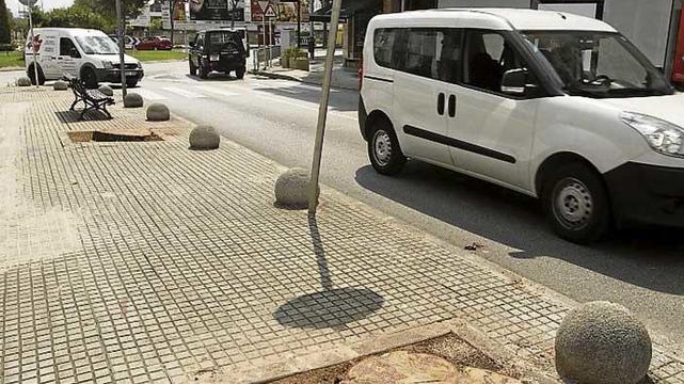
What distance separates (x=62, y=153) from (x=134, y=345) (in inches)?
269

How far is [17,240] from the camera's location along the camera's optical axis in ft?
18.8

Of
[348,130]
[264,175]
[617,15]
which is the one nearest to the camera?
[264,175]

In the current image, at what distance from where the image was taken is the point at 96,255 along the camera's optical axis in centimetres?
533

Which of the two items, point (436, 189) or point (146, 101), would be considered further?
point (146, 101)

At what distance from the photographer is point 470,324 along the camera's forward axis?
4069 mm

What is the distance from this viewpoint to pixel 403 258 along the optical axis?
5266mm

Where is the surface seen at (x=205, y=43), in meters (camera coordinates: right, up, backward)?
(-5.82, 6.34, -27.64)

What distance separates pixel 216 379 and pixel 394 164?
17.5ft

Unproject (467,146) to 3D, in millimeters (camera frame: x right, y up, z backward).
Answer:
(1328, 479, -6898)

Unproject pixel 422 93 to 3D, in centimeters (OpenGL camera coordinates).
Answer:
(92, 113, -749)

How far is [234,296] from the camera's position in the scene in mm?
4478

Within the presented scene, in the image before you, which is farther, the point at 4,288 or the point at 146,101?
the point at 146,101

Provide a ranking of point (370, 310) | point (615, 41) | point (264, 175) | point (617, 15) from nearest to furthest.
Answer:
1. point (370, 310)
2. point (615, 41)
3. point (264, 175)
4. point (617, 15)

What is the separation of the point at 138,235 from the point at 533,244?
11.6ft

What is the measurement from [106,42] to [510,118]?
1863 cm

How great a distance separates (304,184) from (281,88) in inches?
660

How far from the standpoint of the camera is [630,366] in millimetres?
3286

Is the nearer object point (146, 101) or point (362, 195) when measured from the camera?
point (362, 195)

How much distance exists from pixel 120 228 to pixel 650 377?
179 inches

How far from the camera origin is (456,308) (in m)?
4.31

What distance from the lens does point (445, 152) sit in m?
7.28

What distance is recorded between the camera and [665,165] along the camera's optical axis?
5.12 metres
